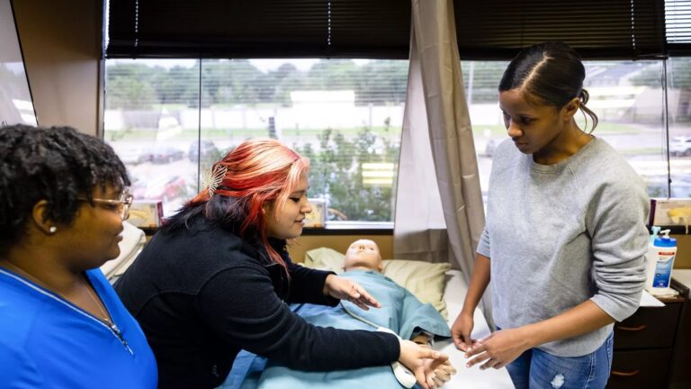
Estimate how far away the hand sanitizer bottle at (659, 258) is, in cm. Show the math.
Endpoints: (665, 229), (659, 296)
True size ≈ 28.1 cm
Size in pixels = √((665 - 659)² + (296 - 229)²) = 67 px
Focal length ≈ 480 px
Distance = focal length × true size / size in pixels = 480 × 28.1 / 67 = 201.3 cm
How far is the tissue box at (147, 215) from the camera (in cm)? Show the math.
Endpoints: (129, 214), (163, 214)
True size ≈ 17.3 cm
Size in pixels = 163 - 129 = 34 px
Distance = focal length × true size / size in pixels = 480 × 17.3 / 34 = 244.2 cm
